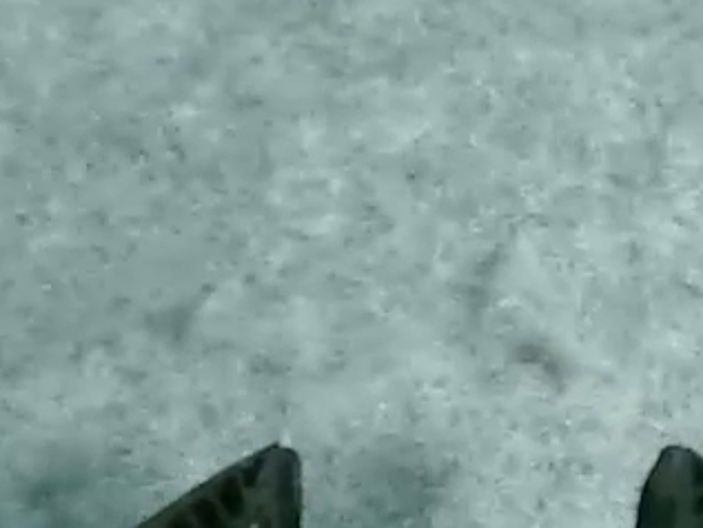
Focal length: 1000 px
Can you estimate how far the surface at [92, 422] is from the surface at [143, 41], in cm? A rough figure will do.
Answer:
The distance is about 6 cm.
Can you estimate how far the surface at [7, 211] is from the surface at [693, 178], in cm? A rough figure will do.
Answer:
The distance is about 11 cm.
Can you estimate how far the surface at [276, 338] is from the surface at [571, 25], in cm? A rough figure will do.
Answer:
The distance is about 7 cm.
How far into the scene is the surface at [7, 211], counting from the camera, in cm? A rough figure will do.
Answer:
Its depth is about 15 cm.
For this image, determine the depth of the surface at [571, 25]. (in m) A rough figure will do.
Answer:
Its depth is about 0.17 m.
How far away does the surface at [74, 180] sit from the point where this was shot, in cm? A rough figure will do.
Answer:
Roughly 16 cm from the viewpoint.
